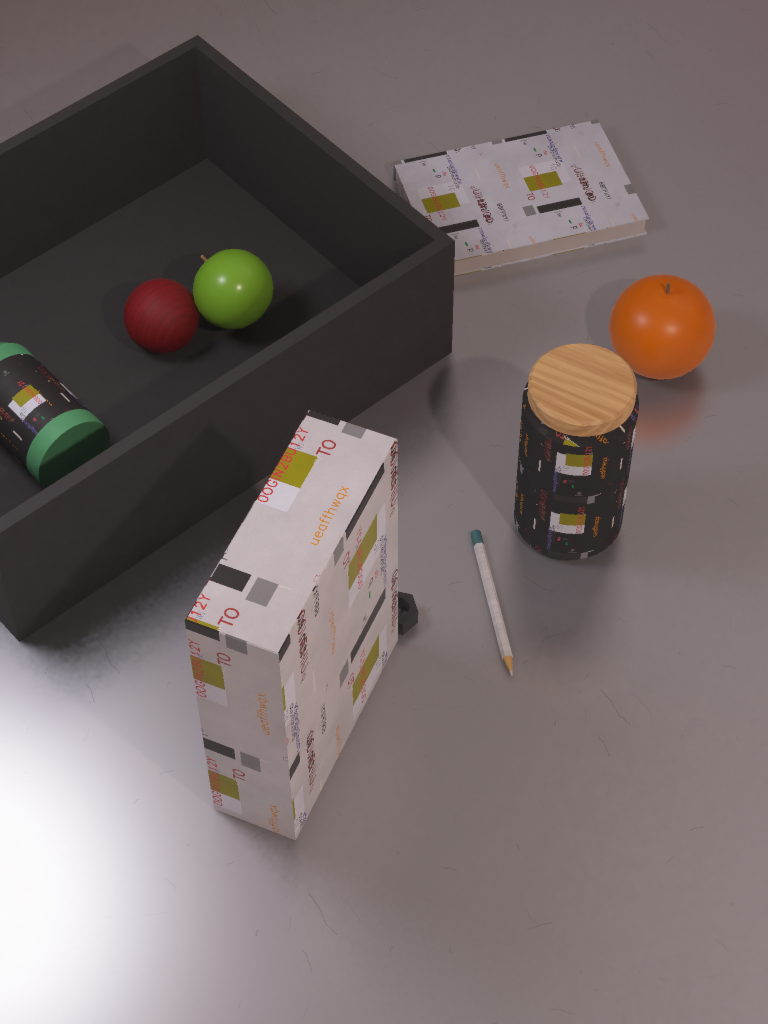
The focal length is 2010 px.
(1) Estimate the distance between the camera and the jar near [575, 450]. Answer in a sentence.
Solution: The camera is separated from the jar near [575, 450] by 1.31 m.
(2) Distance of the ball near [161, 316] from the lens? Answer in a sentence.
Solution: From the lens, the ball near [161, 316] is about 1.49 m away.
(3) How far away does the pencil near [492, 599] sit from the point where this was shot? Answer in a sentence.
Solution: The scene depth at the pencil near [492, 599] is 1.39 m.
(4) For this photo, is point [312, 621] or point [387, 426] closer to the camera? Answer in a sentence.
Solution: Comparing point [312, 621] with point [387, 426], the nearer to the camera is point [312, 621].
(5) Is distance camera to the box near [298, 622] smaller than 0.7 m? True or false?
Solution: false
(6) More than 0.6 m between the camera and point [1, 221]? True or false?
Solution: true
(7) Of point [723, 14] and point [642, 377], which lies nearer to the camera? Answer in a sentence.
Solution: In the comparison between point [723, 14] and point [642, 377], the closer to the camera is point [642, 377].
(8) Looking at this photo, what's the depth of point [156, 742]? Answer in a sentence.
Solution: Point [156, 742] is at a depth of 1.33 m.
